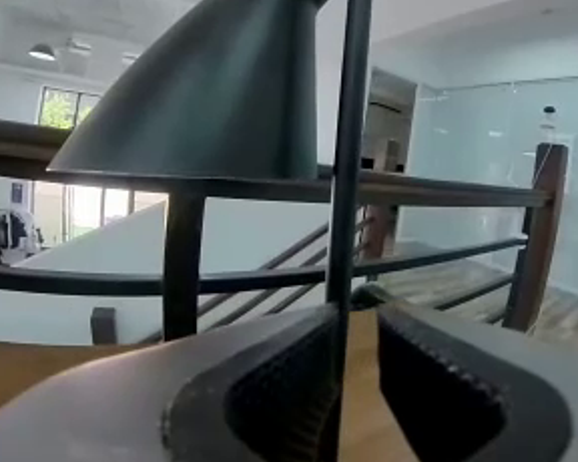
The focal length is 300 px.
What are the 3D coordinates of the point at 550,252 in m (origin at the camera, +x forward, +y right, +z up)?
(1.280, 1.374, -0.194)

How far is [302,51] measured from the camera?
0.400 ft

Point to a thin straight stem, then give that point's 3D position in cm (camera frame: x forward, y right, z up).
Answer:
(354, 99), at (11.5, 2.6, 5.4)

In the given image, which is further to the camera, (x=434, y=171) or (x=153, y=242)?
(x=434, y=171)

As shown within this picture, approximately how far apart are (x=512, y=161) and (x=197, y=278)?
3790 mm

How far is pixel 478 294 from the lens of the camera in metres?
1.005

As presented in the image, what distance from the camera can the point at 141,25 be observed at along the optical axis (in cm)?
511.7

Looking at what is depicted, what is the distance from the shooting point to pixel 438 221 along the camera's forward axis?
13.323ft

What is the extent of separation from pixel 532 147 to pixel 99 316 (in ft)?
14.548

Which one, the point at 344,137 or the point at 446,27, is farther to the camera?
the point at 446,27

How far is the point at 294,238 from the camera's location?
7.886ft

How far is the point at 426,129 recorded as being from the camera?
4.040 m

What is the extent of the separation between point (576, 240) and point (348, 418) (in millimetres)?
3501

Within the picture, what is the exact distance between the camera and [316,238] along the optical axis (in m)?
2.388

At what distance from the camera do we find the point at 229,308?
8.439 ft

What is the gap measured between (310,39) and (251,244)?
2.179 m

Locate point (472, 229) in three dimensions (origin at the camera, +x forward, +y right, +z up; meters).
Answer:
(3.574, 2.392, -0.081)

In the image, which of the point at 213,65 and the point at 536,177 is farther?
the point at 536,177
